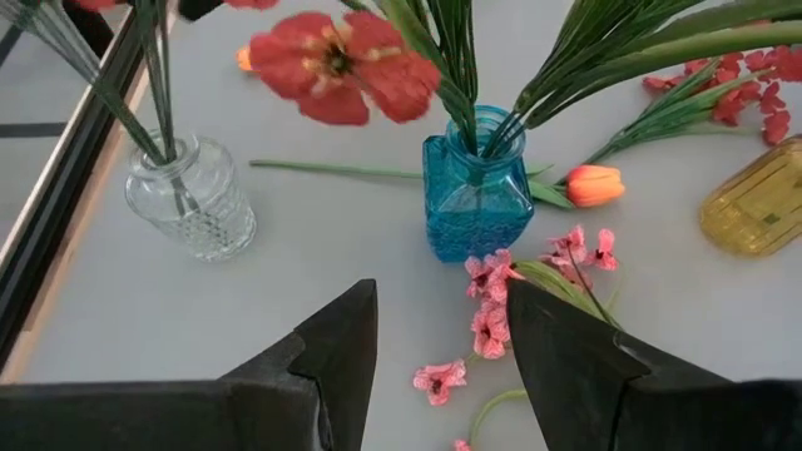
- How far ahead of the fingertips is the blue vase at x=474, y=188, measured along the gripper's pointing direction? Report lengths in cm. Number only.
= 14.4
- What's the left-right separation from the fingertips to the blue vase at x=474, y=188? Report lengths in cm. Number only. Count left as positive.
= -3.1
